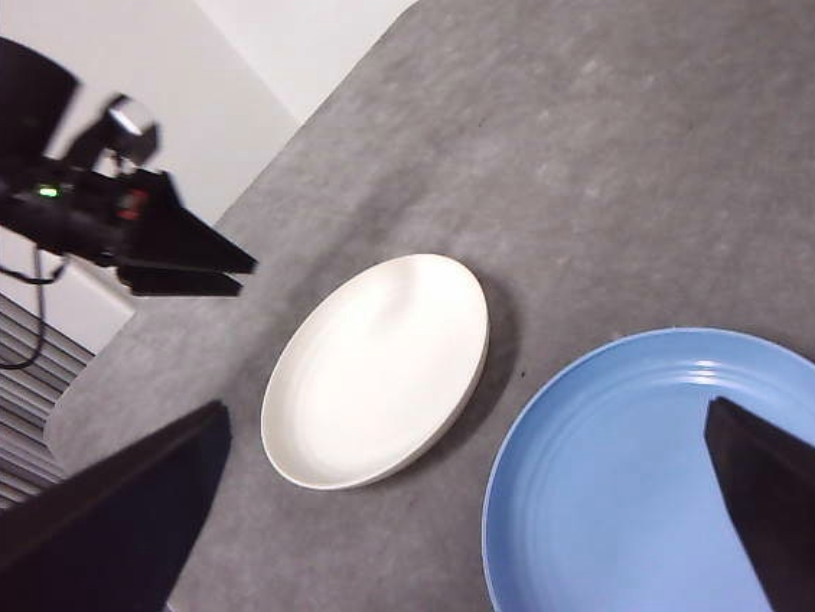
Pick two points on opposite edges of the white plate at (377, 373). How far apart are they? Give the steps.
True size ≈ 19.4 cm
Edge pixels: (279, 471), (473, 276)
Apparent size = √((473 - 279)² + (471 - 276)²) = 275 px
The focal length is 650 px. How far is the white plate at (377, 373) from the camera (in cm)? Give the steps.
Distance = focal length · true size / apparent size = 650 · 19.4 / 275 = 45.9 cm
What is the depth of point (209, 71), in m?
1.389
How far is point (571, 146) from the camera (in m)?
0.566
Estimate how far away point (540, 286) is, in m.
0.480
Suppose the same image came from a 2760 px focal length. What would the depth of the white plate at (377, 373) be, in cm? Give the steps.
Distance = focal length · true size / apparent size = 2760 · 19.4 / 275 = 194.7 cm
